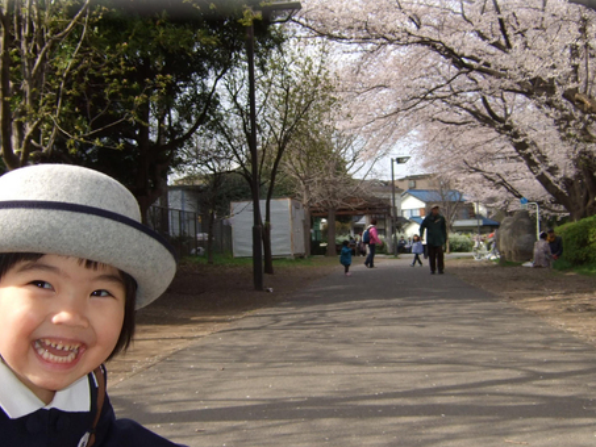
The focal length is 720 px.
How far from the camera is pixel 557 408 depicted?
16.8 feet

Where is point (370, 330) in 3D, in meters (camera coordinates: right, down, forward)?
(0.93, 1.37, 9.15)

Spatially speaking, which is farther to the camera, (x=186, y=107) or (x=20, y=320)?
(x=186, y=107)

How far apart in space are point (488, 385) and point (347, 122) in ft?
42.1

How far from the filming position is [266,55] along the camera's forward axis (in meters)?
17.8

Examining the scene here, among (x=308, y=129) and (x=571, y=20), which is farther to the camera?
(x=308, y=129)

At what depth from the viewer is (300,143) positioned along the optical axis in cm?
2506

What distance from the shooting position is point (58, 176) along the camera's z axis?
1.70 metres

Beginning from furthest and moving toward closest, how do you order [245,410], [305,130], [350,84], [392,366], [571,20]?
[305,130]
[350,84]
[571,20]
[392,366]
[245,410]

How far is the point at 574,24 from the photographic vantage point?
13.8 metres

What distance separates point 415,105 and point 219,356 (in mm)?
11332

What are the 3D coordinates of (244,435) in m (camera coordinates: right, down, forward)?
(-0.35, 1.38, 4.61)

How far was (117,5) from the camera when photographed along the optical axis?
38.2 feet

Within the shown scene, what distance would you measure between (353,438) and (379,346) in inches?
135

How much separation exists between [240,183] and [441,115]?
2197 centimetres

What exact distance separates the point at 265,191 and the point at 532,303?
110 ft

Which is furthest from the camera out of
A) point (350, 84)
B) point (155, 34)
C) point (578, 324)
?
point (350, 84)

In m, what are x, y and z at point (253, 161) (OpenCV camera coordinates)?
(-1.02, -1.42, 16.31)

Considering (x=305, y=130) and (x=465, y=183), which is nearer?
(x=305, y=130)

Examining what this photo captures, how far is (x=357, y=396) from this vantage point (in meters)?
5.58

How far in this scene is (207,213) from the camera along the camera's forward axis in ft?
115

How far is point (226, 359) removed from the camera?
7.35 meters

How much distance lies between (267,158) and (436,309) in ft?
67.7
